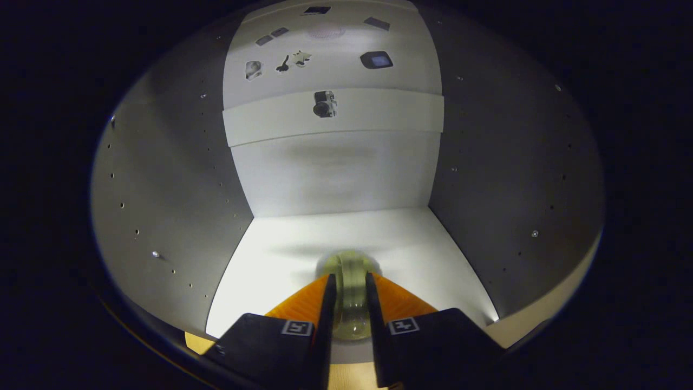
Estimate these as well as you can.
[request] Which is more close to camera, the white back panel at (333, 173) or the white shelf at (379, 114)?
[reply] The white shelf.
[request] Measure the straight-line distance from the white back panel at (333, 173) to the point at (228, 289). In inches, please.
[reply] 9.9in.
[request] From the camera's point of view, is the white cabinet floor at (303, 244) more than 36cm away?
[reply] No.
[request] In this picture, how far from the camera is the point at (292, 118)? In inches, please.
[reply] 8.6in.
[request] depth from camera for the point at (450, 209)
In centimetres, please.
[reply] 25.0cm.
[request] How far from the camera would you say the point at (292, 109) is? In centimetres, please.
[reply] 21.1cm.
